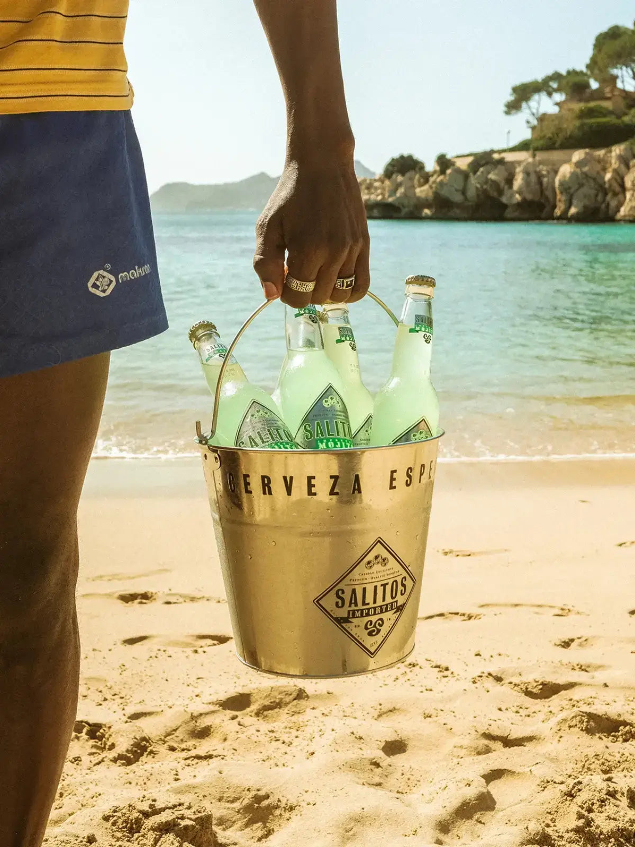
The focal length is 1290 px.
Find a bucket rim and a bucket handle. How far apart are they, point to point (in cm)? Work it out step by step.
Bucket rim: pixel (346, 450), depth ≈ 113.7 cm
Bucket handle: pixel (237, 341), depth ≈ 124.5 cm
Offset in the image plane ≈ 14.5 cm
Depth offset = 124.5 − 113.7 = 10.8 cm
Distance = √(offset in the image plane² + depth offset²) = √(14.5² + 10.8²) = 18.1 cm
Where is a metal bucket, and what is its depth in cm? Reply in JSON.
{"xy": [321, 549], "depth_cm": 117.9}
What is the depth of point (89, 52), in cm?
97.4
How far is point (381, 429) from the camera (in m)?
1.33
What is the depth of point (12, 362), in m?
0.95
